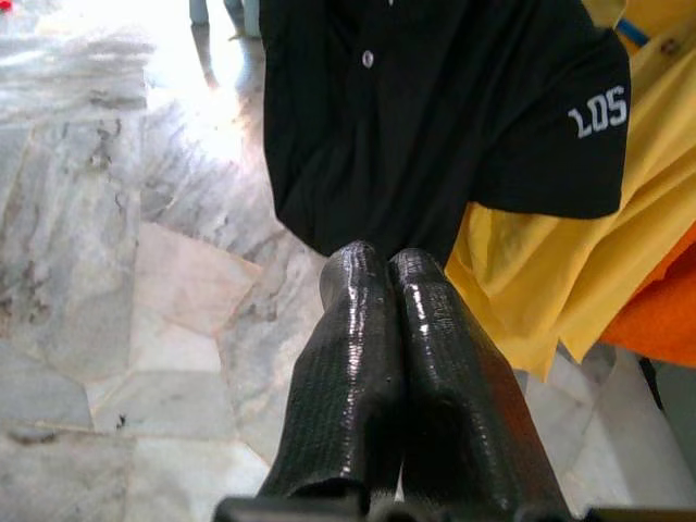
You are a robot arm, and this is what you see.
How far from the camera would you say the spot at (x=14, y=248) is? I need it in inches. It's 38.7 inches away.
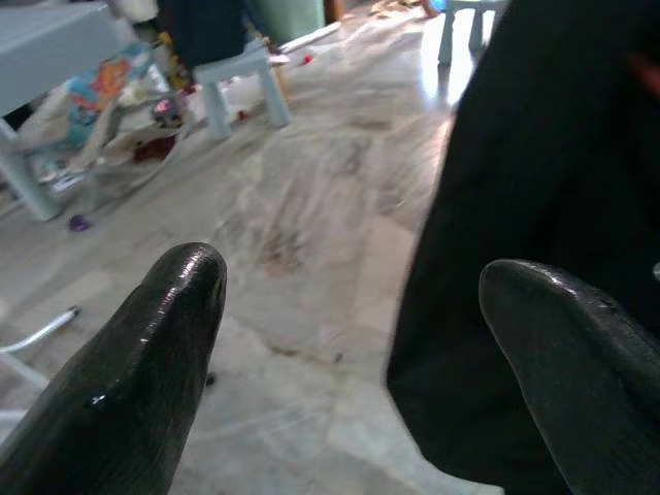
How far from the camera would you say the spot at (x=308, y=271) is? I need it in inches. It's 44.6 inches away.
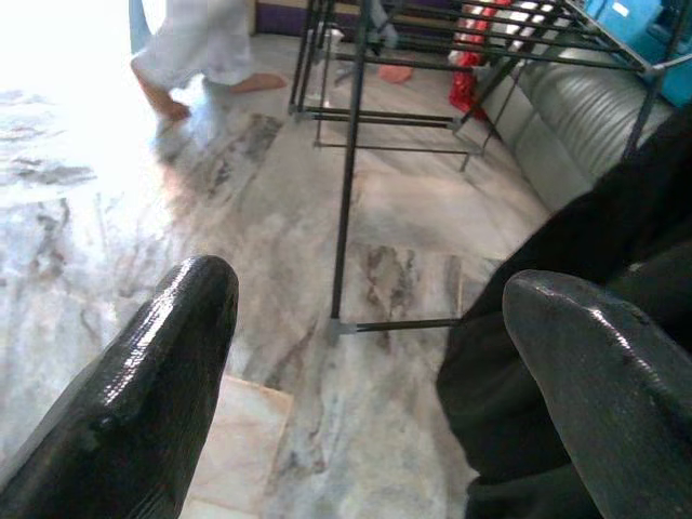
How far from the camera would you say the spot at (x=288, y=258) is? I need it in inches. It's 40.0 inches away.
